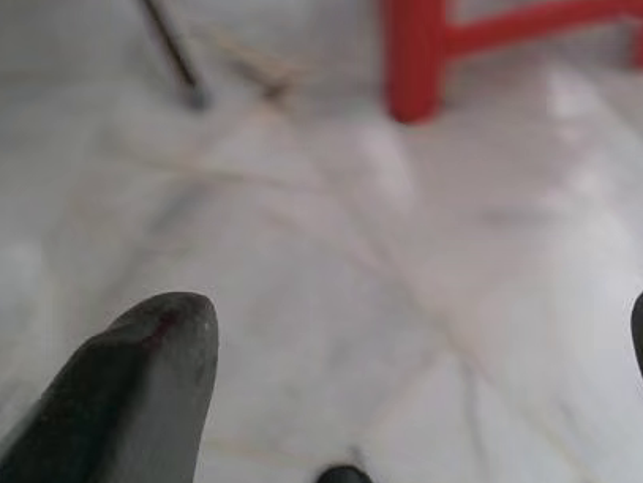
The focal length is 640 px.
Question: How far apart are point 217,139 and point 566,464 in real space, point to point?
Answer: 58.9 cm

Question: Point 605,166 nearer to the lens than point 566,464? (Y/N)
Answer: N

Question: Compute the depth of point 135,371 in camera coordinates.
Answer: I'd estimate 7.0 cm.

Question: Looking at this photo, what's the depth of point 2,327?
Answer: 85.5 cm.

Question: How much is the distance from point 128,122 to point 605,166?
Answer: 64.1 cm

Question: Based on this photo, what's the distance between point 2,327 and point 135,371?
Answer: It comes to 88.7 cm.

